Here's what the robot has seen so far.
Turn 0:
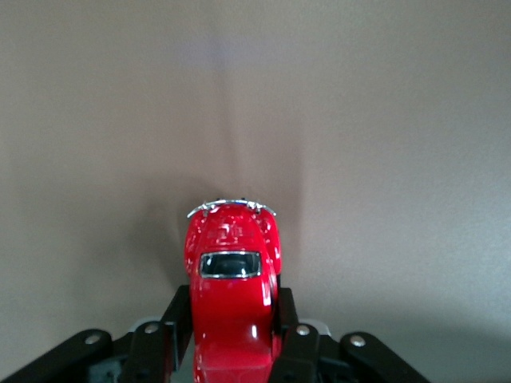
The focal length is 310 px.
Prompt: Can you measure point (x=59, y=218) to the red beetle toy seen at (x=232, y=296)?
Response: 95 mm

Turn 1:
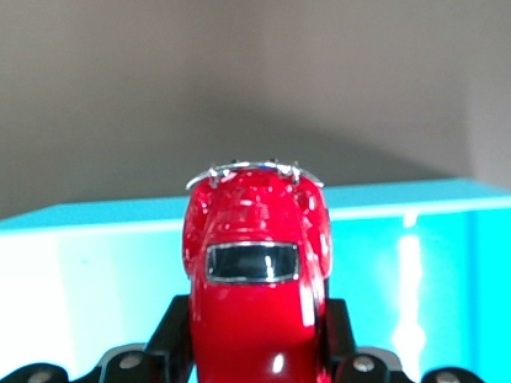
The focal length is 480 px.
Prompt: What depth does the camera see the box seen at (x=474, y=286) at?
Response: 321 mm

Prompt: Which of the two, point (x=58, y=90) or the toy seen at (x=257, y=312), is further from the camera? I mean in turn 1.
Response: Point (x=58, y=90)

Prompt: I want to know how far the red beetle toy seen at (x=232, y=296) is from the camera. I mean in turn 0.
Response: 126 mm

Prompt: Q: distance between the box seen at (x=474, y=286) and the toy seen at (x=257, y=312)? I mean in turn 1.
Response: 244 mm

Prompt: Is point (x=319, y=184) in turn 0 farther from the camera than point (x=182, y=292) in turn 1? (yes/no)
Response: No

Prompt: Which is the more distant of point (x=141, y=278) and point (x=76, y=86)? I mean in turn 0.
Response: Point (x=141, y=278)

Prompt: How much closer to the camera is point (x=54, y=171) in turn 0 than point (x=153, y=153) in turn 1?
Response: 187 mm

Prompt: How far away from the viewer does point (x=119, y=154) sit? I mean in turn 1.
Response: 336 mm

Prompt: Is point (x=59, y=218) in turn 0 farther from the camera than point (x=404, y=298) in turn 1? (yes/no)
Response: No

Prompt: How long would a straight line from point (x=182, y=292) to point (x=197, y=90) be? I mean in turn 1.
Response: 144 mm

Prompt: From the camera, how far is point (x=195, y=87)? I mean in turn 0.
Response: 139 mm

